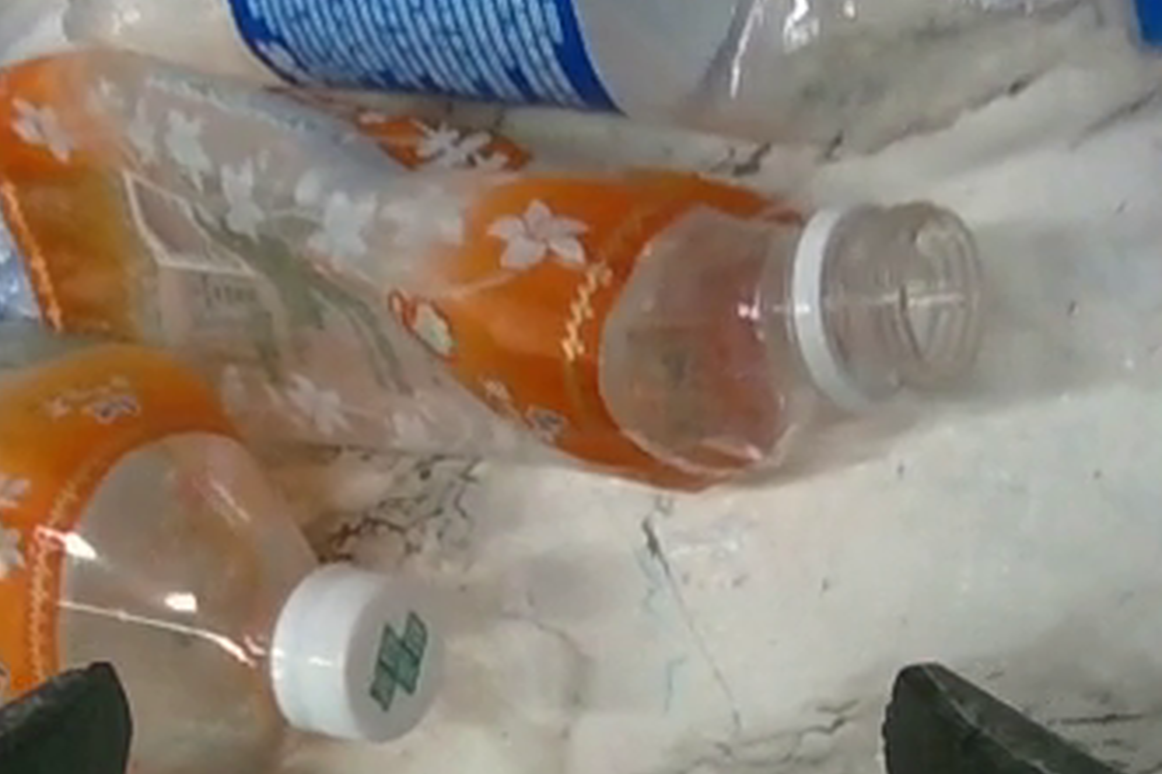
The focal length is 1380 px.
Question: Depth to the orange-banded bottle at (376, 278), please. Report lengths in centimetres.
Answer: 21.3 centimetres

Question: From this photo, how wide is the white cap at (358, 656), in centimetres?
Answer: 3.0 centimetres

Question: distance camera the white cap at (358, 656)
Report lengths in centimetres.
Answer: 23.5 centimetres

